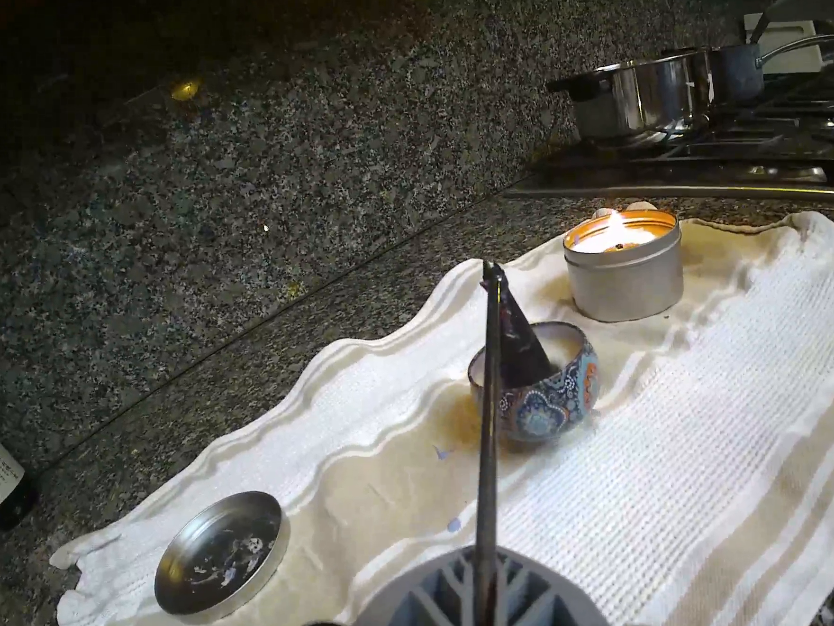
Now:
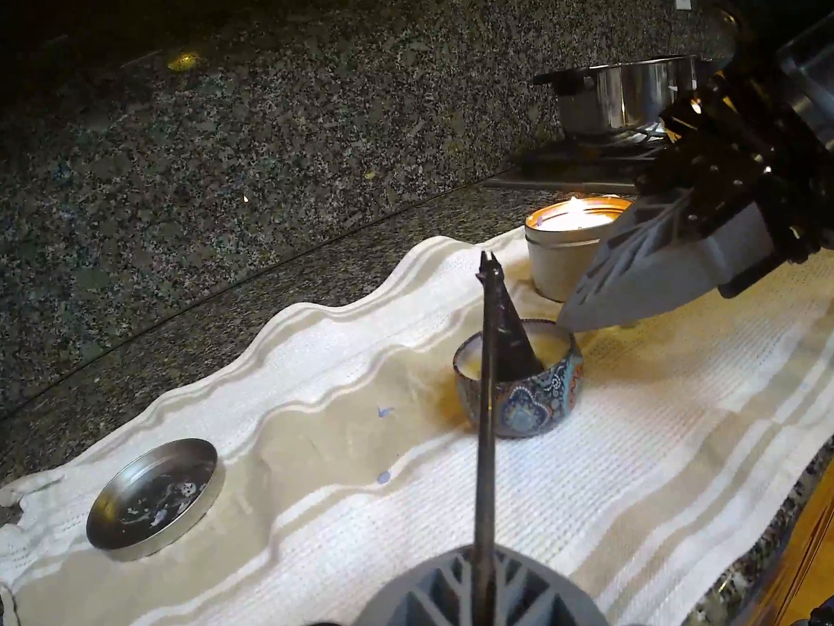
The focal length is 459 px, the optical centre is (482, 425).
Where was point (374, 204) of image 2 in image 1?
[396, 226]
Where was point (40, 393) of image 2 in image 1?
[81, 442]
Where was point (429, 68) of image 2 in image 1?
[439, 84]
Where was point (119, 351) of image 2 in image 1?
[158, 394]
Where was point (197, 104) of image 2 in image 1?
[213, 141]
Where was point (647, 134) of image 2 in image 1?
[666, 133]
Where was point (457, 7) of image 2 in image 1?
[462, 18]
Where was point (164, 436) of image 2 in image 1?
[220, 487]
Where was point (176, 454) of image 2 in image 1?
[237, 507]
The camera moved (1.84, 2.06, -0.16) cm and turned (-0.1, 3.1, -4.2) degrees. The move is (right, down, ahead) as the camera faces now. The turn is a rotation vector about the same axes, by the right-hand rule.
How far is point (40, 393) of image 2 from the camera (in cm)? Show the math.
In image 1: (81, 442)
Lens distortion: too large to triangulate
Estimated depth ≈ 44.6 cm
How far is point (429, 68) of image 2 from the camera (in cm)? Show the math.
In image 1: (439, 84)
Lens distortion: too large to triangulate
Estimated depth ≈ 61.0 cm
